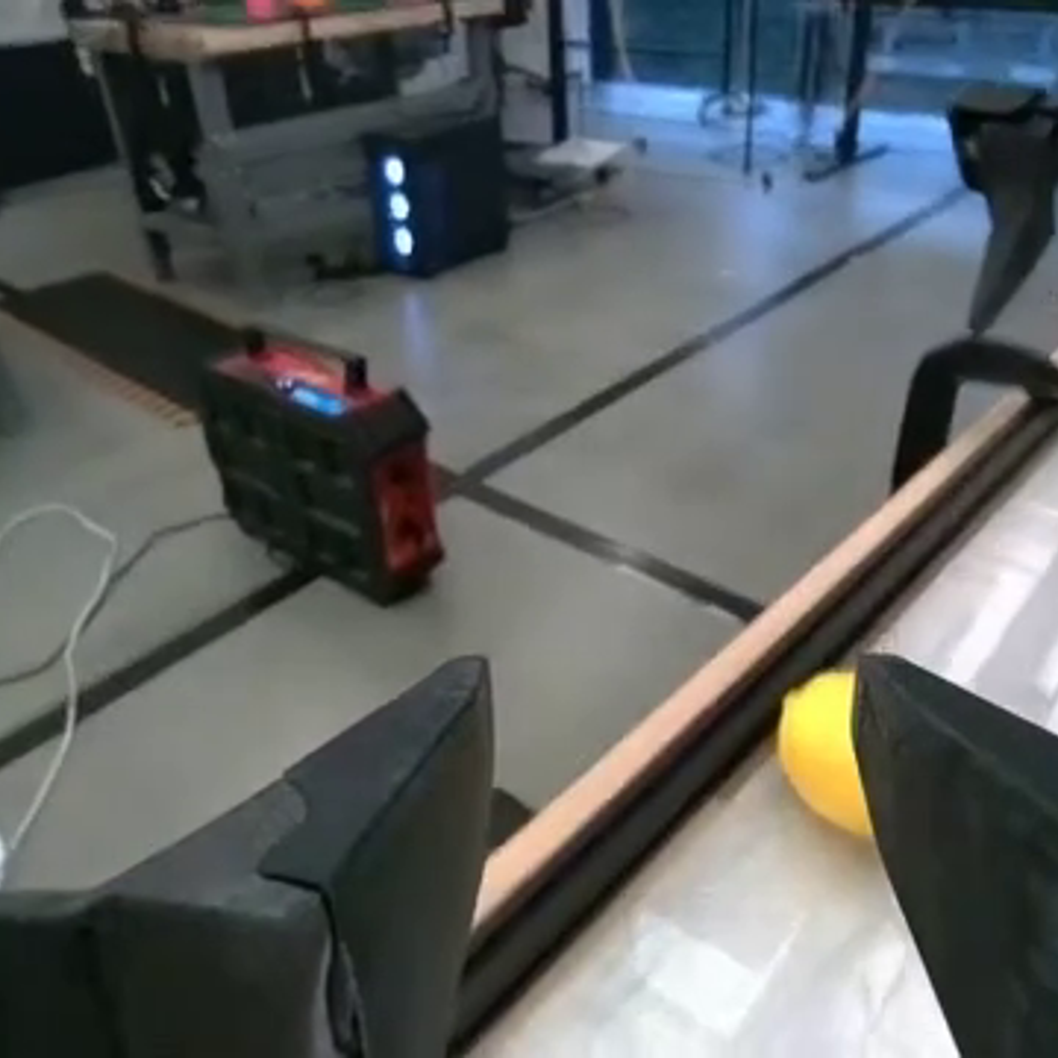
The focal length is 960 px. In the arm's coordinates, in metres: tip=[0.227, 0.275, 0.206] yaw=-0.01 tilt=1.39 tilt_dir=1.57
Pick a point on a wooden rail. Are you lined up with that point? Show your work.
Wooden rail: at (812, 603)
Where the gripper would land, going straight down: below the picture
Gap right in the picture ≈ 0.085 m
Gap up in the picture ≈ 0.278 m
Picture right, in the arm's axes = (cos(yaw), sin(yaw)) = (cos(-0.01), sin(-0.01)) = (1.000, -0.010)
Picture up, in the arm's axes = (-sin(yaw), cos(yaw)) = (0.010, 1.000)
Move = gap right · picture right + gap up · picture up = 0.085 · (1.000, -0.010) + 0.278 · (0.010, 1.000) = (0.088, 0.277) m
Target = tip + move = (0.227, 0.275) + (0.088, 0.277) = (0.315, 0.552) m
Distance to move = √(0.088² + 0.277²) = 0.291 m
Lined up (within 0.02 m)? 0.291 ≥ 0.02, so no
